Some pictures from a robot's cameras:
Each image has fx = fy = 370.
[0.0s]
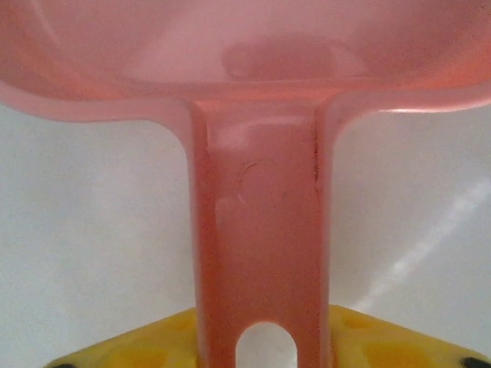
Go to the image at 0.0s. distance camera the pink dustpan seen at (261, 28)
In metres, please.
0.099 m

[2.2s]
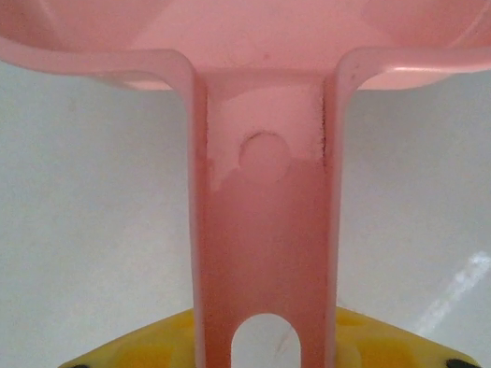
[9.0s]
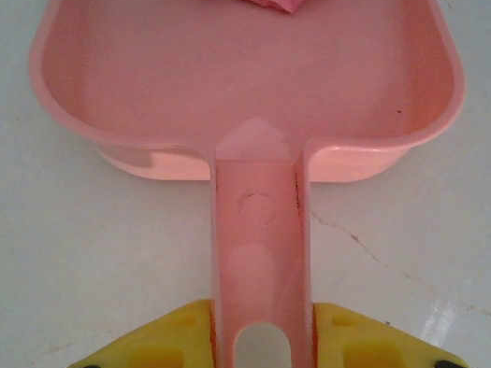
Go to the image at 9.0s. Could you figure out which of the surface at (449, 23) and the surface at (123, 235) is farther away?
The surface at (449, 23)

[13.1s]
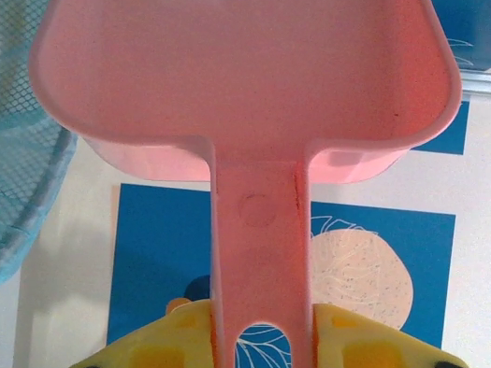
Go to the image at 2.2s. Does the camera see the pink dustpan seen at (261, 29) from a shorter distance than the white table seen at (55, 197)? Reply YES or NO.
YES

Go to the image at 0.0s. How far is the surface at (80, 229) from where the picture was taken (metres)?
0.114 m

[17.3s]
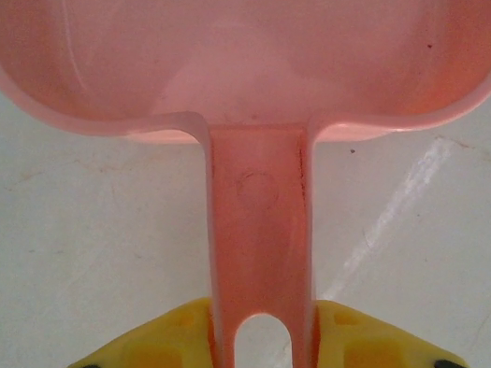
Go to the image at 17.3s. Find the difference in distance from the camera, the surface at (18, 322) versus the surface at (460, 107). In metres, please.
0.045 m

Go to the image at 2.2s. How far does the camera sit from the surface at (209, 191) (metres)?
0.071 m

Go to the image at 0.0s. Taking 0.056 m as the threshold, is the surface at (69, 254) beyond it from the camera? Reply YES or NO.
YES

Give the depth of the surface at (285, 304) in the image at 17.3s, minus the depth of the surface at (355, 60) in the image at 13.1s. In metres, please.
-0.066 m

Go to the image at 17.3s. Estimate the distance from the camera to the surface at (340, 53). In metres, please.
0.122 m

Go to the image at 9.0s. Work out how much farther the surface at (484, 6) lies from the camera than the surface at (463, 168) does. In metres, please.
0.025 m

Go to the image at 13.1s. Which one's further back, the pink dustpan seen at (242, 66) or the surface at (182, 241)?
The surface at (182, 241)

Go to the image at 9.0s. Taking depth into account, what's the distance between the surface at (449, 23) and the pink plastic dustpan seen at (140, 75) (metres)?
0.139 m

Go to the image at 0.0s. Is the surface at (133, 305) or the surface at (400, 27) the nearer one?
The surface at (400, 27)

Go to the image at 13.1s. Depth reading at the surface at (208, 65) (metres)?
0.148 m

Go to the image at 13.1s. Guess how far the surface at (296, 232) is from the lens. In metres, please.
0.089 m

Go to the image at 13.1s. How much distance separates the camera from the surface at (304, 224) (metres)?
0.090 m

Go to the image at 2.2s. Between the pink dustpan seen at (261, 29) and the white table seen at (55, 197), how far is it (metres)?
0.130 m

